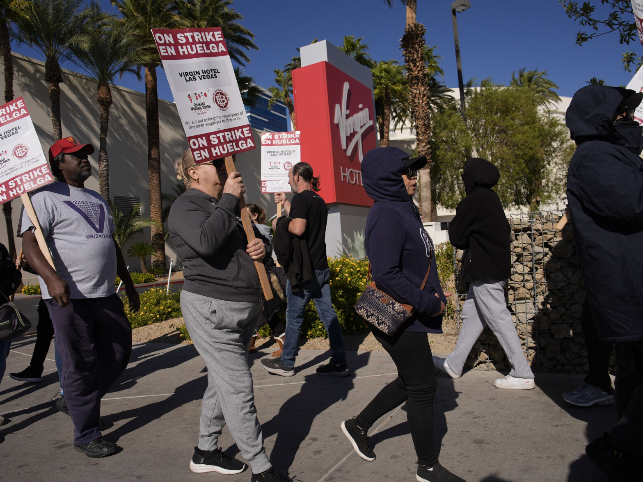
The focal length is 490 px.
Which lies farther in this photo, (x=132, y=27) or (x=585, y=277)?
(x=132, y=27)

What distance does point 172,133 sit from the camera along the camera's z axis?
2701 cm

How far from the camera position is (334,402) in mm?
4089

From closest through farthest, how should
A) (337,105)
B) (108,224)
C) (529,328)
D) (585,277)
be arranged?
(585,277)
(108,224)
(529,328)
(337,105)

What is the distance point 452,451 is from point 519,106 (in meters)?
26.3

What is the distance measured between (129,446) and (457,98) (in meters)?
42.3

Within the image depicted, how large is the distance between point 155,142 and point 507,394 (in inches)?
869

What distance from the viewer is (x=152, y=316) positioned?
885 cm

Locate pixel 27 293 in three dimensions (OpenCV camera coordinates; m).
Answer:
(-10.65, 1.92, 17.99)

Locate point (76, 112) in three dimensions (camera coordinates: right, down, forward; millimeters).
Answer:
(-10802, -5674, 21931)

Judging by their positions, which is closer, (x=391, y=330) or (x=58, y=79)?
(x=391, y=330)

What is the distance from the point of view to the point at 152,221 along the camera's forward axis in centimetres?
2331

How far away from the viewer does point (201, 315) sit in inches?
107

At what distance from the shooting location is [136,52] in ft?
71.8

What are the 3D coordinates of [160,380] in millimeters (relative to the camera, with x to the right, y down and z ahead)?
(-1695, 1471, 5210)

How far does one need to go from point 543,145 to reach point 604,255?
2668 centimetres

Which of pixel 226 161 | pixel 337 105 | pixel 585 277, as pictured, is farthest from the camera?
pixel 337 105

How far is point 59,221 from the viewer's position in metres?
3.49

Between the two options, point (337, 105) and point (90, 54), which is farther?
point (90, 54)

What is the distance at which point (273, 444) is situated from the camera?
132 inches

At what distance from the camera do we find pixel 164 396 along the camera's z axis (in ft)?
15.3

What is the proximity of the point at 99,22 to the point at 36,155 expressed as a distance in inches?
856

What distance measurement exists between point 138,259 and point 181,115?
22.2 m
